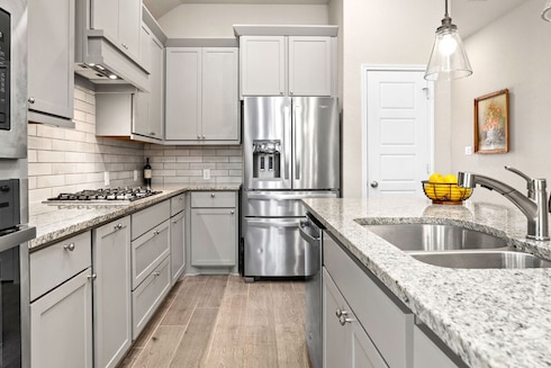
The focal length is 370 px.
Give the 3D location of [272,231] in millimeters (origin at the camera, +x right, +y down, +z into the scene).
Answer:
(-27, 449, 3543)

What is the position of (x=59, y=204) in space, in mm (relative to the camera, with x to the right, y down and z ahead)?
(-1215, 111, 2068)

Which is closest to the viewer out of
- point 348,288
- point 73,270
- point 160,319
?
point 348,288

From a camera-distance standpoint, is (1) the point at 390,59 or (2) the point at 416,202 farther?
(1) the point at 390,59

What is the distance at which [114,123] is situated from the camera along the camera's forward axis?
293 cm

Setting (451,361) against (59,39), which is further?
(59,39)

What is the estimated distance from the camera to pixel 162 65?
3789 mm

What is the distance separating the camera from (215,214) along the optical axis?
3702 mm

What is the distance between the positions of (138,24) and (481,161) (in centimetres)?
466

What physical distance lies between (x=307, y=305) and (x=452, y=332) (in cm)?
172

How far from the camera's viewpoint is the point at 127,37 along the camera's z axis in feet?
7.70

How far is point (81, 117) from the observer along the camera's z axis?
2705 millimetres

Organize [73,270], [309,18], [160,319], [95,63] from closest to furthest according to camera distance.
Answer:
1. [73,270]
2. [95,63]
3. [160,319]
4. [309,18]

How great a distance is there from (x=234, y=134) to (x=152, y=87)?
94 cm

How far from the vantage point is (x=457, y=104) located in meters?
5.83

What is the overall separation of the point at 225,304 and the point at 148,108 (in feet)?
6.16

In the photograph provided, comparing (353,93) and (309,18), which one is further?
(309,18)

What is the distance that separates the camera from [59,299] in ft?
4.50

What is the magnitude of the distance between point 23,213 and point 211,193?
267 cm

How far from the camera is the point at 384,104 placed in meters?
3.54

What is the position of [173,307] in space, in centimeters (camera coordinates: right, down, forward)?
(-80, 97, 294)

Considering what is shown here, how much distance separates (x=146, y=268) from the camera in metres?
2.45

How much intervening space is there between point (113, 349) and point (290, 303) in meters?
1.50
